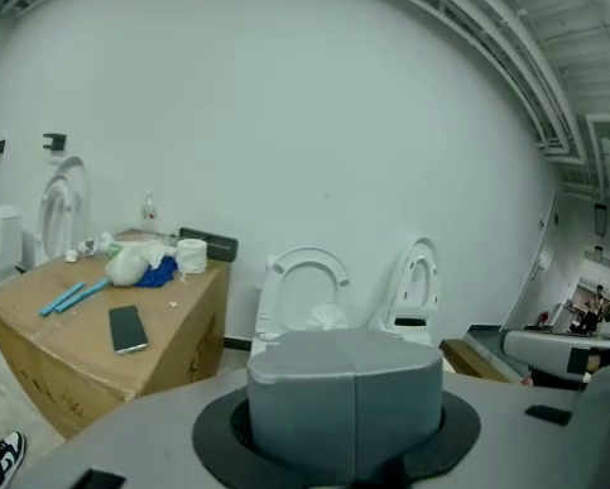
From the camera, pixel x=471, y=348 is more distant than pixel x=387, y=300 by 282 millimeters.
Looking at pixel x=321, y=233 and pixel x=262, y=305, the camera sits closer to pixel x=262, y=305.
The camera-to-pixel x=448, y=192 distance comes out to 1012 millimeters.
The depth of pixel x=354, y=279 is 1083 millimeters.
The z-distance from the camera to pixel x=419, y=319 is 990 millimeters.
